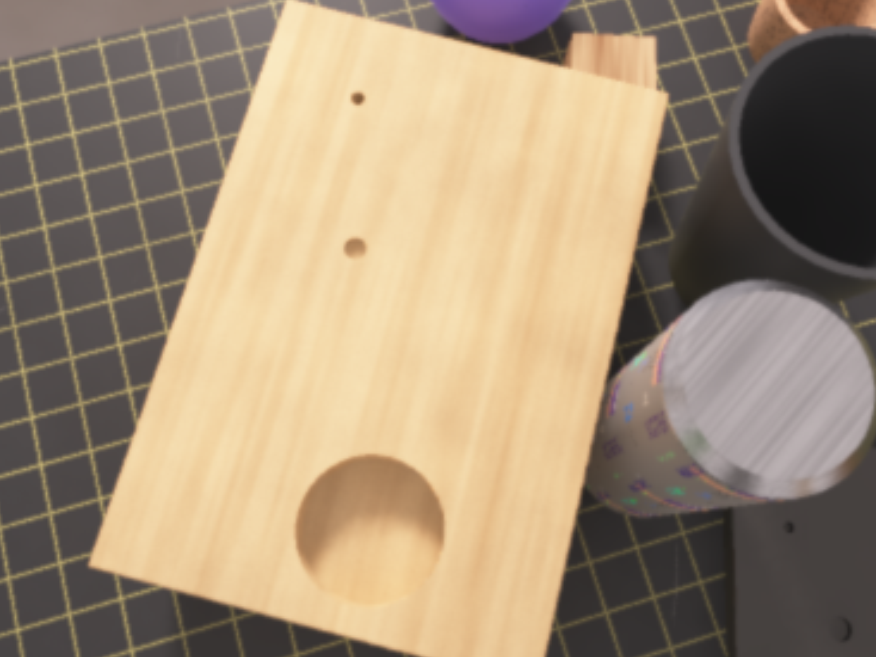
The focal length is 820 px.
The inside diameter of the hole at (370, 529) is 4.3 centimeters.
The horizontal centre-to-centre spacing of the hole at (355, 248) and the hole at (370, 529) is 8.5 centimeters.
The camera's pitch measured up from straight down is 15°.
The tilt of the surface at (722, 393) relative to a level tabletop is 0°.
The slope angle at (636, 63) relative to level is 0°.
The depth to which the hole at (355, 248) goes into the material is 0.3 centimeters.
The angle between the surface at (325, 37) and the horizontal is 0°.
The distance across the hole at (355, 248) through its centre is 0.7 centimeters.
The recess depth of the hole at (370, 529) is 1.3 centimeters.
